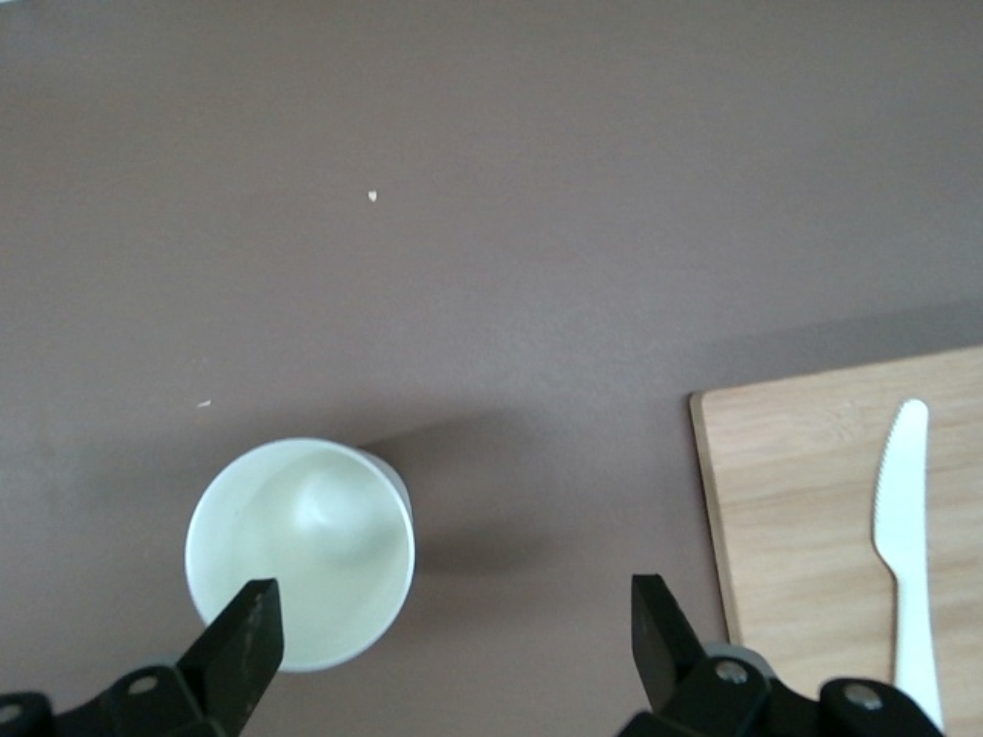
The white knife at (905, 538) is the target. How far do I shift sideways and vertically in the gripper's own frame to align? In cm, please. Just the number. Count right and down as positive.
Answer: [+19.7, +2.8]
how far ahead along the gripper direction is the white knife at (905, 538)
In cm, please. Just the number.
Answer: 9.8
